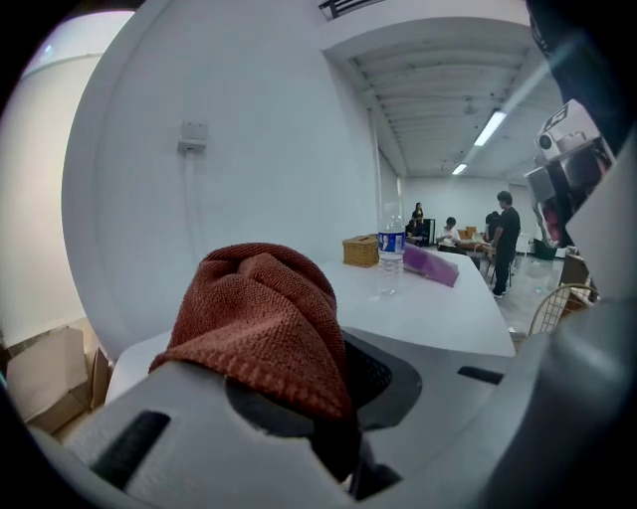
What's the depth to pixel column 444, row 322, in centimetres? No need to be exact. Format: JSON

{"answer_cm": 23}

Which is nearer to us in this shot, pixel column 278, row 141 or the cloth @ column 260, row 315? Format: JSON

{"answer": "cloth @ column 260, row 315"}

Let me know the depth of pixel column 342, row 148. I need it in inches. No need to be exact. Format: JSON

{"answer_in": 39}

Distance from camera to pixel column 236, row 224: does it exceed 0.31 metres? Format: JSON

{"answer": true}

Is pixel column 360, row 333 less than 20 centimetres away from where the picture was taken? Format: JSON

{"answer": false}

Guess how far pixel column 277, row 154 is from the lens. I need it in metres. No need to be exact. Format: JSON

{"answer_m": 0.57}

